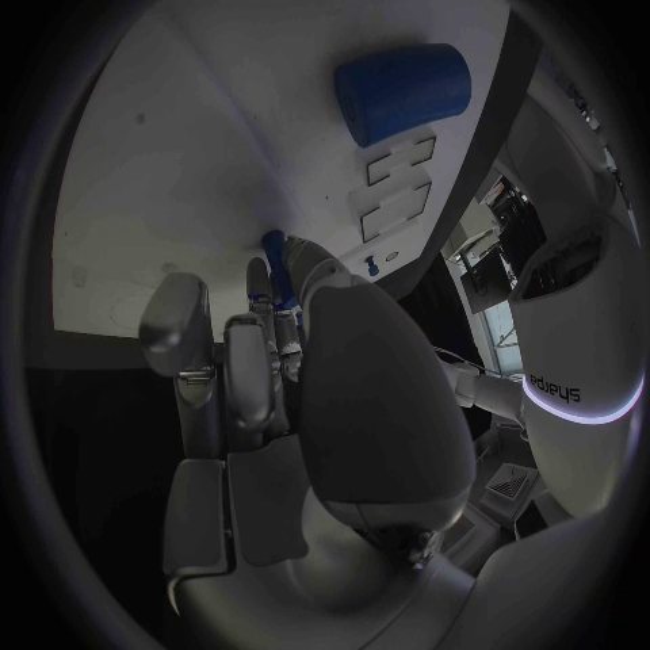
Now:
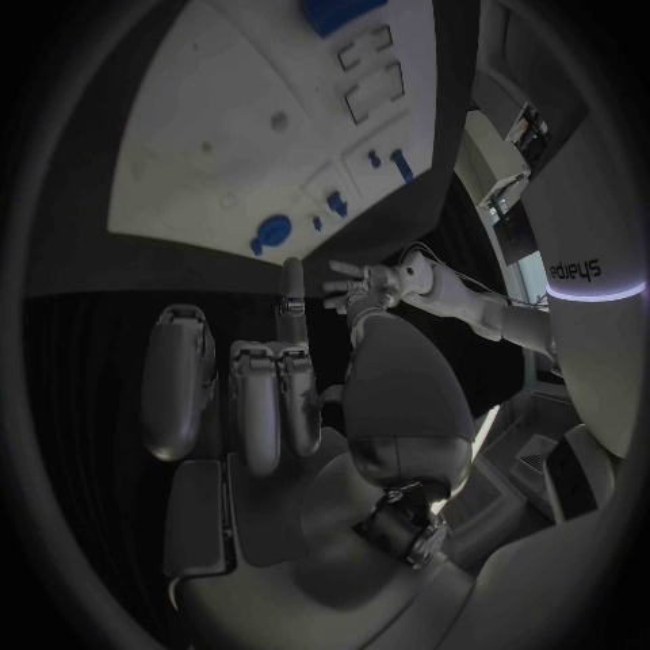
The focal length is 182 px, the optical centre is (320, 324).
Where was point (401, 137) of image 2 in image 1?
[400, 241]
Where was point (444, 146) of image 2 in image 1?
[437, 239]
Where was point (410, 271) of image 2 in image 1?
hidden
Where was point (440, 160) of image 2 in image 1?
[429, 249]
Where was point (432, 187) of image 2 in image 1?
[415, 269]
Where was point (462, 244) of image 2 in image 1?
[431, 300]
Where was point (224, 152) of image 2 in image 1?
[193, 270]
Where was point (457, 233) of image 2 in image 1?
[426, 289]
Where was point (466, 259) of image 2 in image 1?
[434, 315]
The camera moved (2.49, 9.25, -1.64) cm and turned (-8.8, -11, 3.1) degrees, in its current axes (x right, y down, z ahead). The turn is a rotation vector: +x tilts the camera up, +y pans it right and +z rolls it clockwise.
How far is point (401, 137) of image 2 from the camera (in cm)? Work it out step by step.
Match in image 1: (400, 241)
Lens distortion: too large to triangulate
Estimated depth: about 20.2 cm
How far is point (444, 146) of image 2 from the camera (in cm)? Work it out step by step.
Match in image 1: (437, 239)
Lens distortion: too large to triangulate
Estimated depth: about 24.3 cm
